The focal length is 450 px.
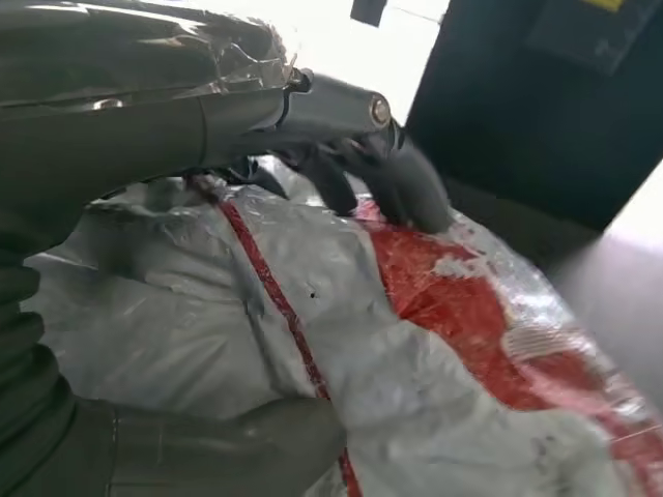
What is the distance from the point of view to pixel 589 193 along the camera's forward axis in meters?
0.29

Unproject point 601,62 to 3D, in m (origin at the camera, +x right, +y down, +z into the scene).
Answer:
(0.149, -0.102, 0.243)

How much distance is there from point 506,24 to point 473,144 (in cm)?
7.4

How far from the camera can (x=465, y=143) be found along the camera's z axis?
0.975ft

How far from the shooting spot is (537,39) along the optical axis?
24.7 cm

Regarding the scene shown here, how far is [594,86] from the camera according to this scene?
25.1 cm

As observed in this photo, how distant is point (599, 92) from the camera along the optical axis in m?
0.25

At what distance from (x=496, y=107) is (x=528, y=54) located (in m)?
0.03

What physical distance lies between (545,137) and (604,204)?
0.06 metres

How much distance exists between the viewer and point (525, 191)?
303 millimetres

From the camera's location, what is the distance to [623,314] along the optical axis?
0.815 feet

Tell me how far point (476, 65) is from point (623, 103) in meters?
0.09

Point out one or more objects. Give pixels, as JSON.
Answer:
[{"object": "parcel", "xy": [418, 352]}]

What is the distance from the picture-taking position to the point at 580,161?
0.28 metres

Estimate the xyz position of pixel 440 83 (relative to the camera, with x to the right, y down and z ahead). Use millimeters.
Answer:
(69, -104, 280)
